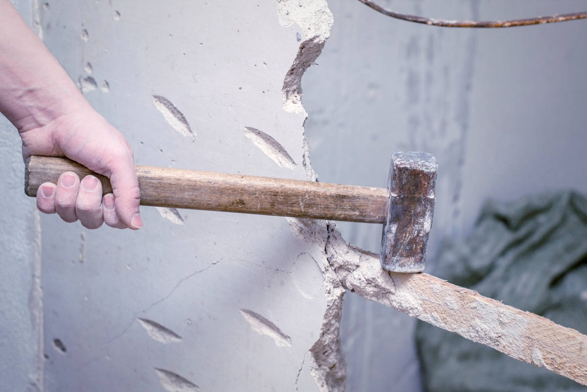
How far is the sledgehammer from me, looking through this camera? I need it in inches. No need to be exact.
20
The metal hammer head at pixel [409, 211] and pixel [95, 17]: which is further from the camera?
pixel [95, 17]
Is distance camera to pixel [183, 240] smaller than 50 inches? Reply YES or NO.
YES.
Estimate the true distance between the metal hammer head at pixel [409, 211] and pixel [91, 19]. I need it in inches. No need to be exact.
17
